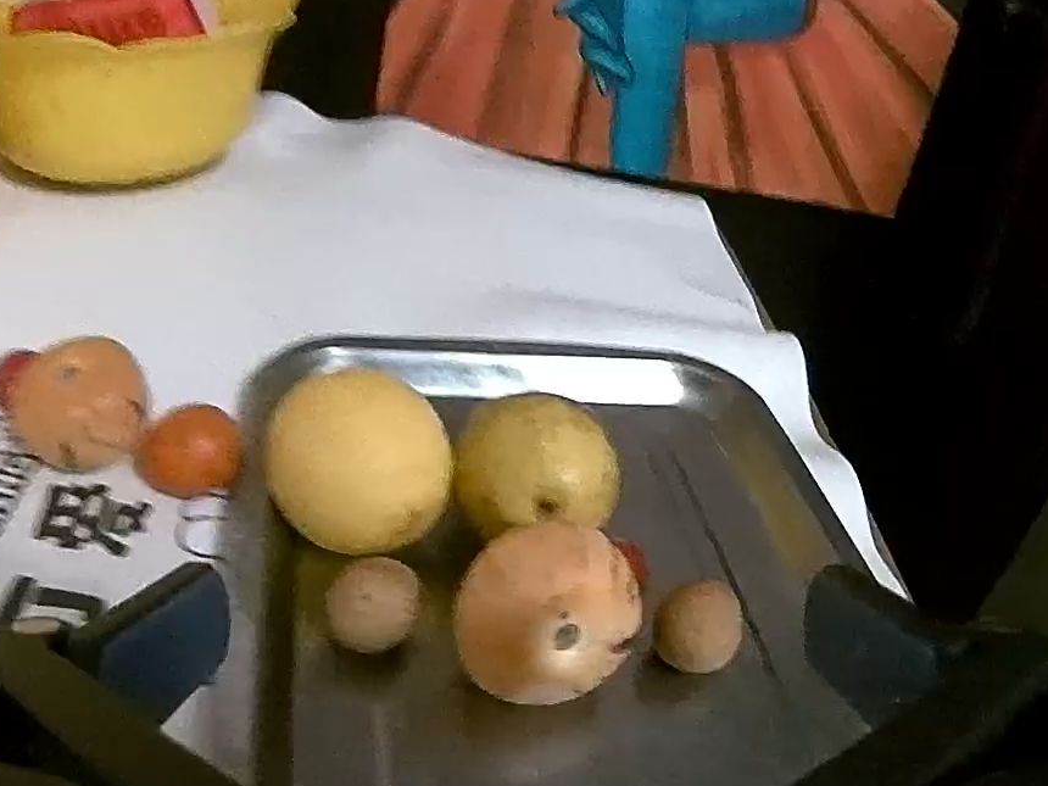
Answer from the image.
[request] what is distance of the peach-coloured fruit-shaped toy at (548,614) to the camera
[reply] 21.9 cm
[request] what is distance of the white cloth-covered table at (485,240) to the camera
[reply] 49.8 cm
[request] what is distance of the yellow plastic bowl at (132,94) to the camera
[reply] 41.7 cm
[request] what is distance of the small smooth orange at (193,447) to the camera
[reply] 27.2 cm
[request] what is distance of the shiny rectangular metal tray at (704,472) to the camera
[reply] 34.0 cm
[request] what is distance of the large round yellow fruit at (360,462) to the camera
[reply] 25.3 cm
